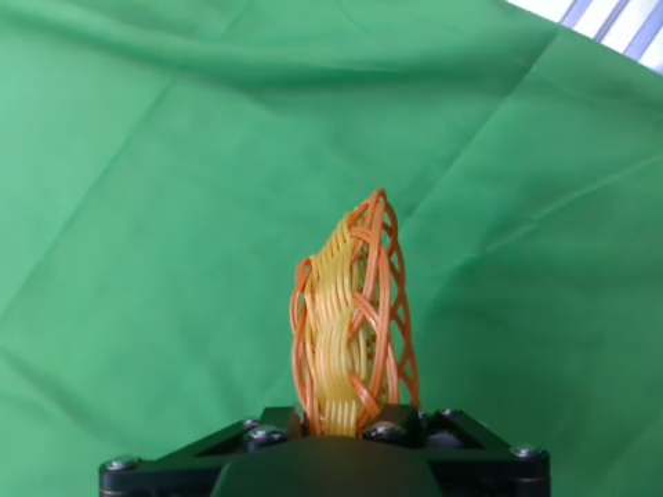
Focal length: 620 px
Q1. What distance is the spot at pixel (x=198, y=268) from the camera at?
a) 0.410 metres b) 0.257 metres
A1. a

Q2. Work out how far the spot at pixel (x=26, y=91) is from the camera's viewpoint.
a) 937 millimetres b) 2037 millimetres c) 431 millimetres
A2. c

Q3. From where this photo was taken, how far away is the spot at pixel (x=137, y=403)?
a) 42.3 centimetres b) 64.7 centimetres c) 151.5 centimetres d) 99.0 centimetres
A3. a

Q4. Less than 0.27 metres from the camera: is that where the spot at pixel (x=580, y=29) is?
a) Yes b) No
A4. b

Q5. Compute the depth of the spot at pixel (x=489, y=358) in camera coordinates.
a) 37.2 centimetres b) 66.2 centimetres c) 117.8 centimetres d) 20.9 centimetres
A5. a

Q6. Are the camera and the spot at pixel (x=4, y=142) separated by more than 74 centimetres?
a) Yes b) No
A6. b

